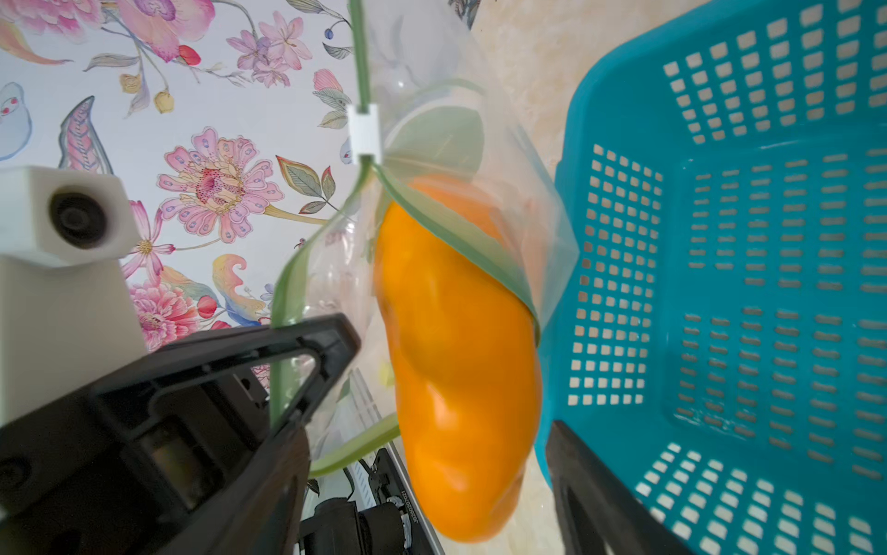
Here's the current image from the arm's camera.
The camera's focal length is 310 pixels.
After going 20 cm forward, am I still short of the teal basket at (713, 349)? True or false?
Answer: false
For the teal basket, what's the left/right correction for the gripper? Reply in plain English.
Answer: 19 cm to the right to line up with the teal basket.
